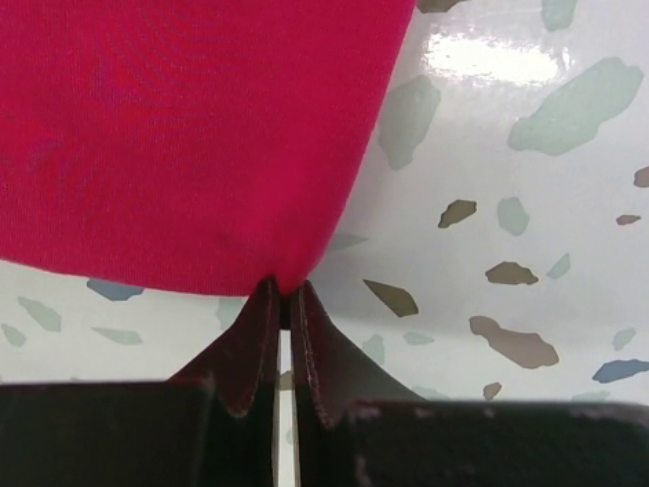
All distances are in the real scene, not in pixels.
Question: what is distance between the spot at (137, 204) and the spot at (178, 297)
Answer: It comes to 37 mm.

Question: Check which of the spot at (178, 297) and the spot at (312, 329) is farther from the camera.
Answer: the spot at (178, 297)

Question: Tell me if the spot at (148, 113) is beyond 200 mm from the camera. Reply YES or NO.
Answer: NO

